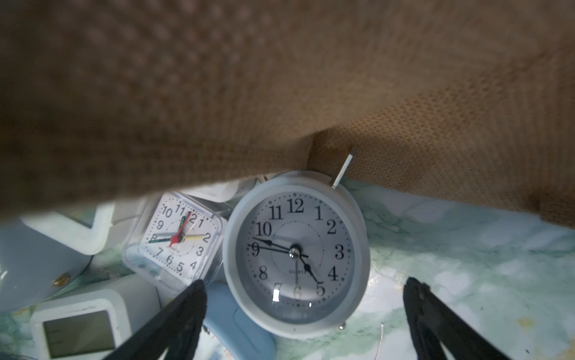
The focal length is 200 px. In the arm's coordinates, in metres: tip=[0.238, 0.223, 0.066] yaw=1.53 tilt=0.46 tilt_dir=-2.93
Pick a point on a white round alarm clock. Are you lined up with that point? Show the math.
White round alarm clock: pixel (296, 252)
Spot straight below the gripper: (302, 272)
Offset right in the picture ≈ -0.003 m
Offset up in the picture ≈ 0.011 m
Picture right, in the arm's axes = (cos(yaw), sin(yaw)) = (cos(1.53), sin(1.53)) = (0.041, 0.999)
Picture up, in the arm's axes = (-sin(yaw), cos(yaw)) = (-0.999, 0.041)
Move = offset right · picture right + offset up · picture up = -0.003 · (0.041, 0.999) + 0.011 · (-0.999, 0.041) = (-0.011, -0.003) m
Goal = tip + move = (0.238, 0.223) + (-0.011, -0.003) = (0.227, 0.220) m
Length of the move = √((-0.011)² + (-0.003)²) = 0.011 m
Lined up (within 0.02 m)? 0.011 < 0.02, so yes
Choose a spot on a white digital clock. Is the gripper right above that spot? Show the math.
White digital clock: pixel (78, 330)
Spot straight below the gripper: (302, 272)
Offset right in the picture ≈ -0.167 m
Offset up in the picture ≈ -0.058 m
Picture right, in the arm's axes = (cos(yaw), sin(yaw)) = (cos(1.53), sin(1.53)) = (0.041, 0.999)
Picture up, in the arm's axes = (-sin(yaw), cos(yaw)) = (-0.999, 0.041)
Move = offset right · picture right + offset up · picture up = -0.167 · (0.041, 0.999) + (-0.058) · (-0.999, 0.041) = (0.051, -0.169) m
Goal = tip + move = (0.238, 0.223) + (0.051, -0.169) = (0.289, 0.054) m
Length of the move = √(0.051² + (-0.169)²) = 0.177 m
Lined up (within 0.02 m)? 0.177 ≥ 0.02, so no
